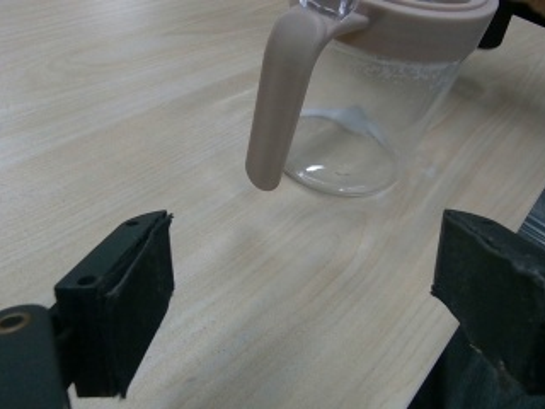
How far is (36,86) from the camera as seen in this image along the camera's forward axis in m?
0.212

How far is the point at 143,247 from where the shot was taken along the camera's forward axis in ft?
0.267

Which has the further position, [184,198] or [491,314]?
[184,198]

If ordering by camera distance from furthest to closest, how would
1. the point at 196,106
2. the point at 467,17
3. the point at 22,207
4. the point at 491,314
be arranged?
the point at 196,106, the point at 22,207, the point at 467,17, the point at 491,314

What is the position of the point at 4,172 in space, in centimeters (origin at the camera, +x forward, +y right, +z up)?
(16.8, -12.2, 1.4)

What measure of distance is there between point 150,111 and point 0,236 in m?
0.100

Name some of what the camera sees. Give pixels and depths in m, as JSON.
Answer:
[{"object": "jug", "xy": [358, 128], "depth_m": 0.160}]

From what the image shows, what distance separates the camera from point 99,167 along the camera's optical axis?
0.179m

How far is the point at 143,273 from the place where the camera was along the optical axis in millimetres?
81

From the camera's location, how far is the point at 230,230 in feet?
0.544

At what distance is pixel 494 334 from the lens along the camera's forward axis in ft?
0.244

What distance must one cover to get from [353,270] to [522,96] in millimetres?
238

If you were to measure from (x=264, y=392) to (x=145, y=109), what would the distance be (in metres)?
0.163

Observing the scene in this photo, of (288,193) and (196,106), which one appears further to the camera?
(196,106)

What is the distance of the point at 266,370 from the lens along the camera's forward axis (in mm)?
129

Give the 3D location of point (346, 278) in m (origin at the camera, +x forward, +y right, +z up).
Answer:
(0.159, 0.032, -0.032)

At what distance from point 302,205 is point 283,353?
7.3 centimetres

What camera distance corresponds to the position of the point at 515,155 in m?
0.236
